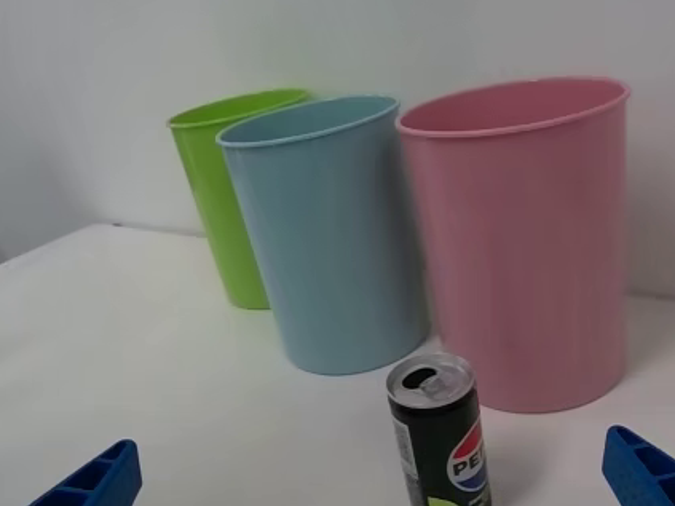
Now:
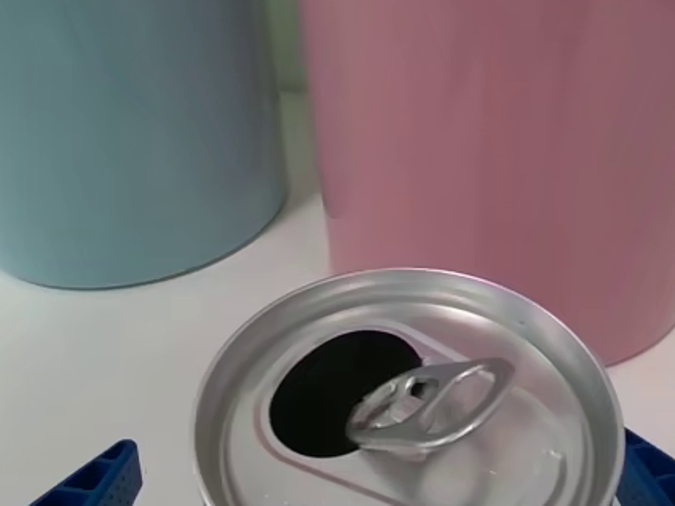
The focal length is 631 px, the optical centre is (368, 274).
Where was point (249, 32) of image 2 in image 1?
[409, 258]
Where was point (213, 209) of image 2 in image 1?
[391, 337]
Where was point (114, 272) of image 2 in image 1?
[347, 365]
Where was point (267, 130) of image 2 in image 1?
[417, 299]
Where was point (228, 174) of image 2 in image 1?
[399, 321]
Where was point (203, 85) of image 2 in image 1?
[388, 284]
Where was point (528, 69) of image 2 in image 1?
[497, 289]
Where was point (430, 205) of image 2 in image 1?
[473, 336]
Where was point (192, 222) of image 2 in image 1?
[382, 343]
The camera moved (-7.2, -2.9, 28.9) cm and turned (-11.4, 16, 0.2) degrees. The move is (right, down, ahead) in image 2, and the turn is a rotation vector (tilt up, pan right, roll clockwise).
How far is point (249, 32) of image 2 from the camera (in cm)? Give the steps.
Same point in image 1: (409, 258)
Lens distortion: small
Without the rotation = (409, 258) rotated by (11.4, -16, -0.2) degrees = (228, 128)
Parallax in y = 128 - 32 = 96 px
Pixels from centre = 128 - 274 = -146 px
Depth = (focal length * move down - pixels from centre * move ahead) / parallax = (631 * (-2.9) - (-146) * 28.9) / 96 = (-1829.9 - (-4219.4)) / 96 = 2389.5 / 96 = 24.9 cm
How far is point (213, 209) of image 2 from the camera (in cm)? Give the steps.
Same point in image 1: (391, 337)
Lens distortion: small
Without the rotation = (391, 337) rotated by (11.4, -16, -0.2) degrees = (211, 210)
Parallax in x = 211 - 213 = -2 px, too small to triangulate
Depth by eye ~ 26.2 cm
